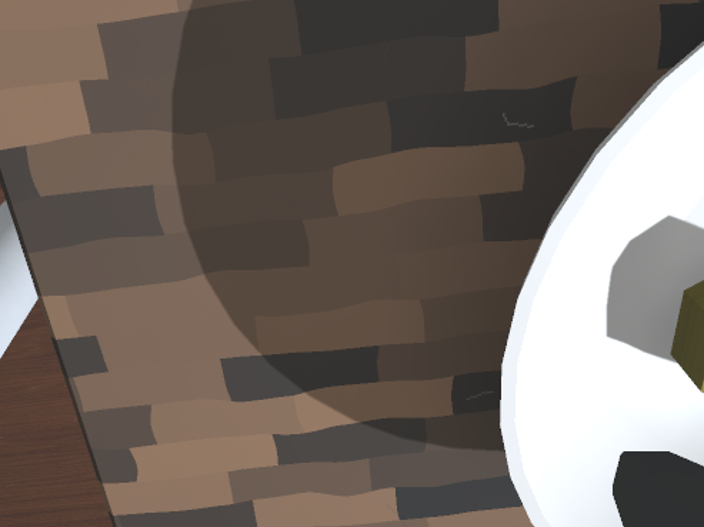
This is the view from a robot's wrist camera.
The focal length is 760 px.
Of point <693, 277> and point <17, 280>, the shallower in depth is point <693, 277>.
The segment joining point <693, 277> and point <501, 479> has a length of 7.7 centimeters.
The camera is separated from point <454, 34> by 16.6 centimeters.
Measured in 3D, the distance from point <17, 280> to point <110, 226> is 59.0 centimeters.
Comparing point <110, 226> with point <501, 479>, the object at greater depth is point <501, 479>.
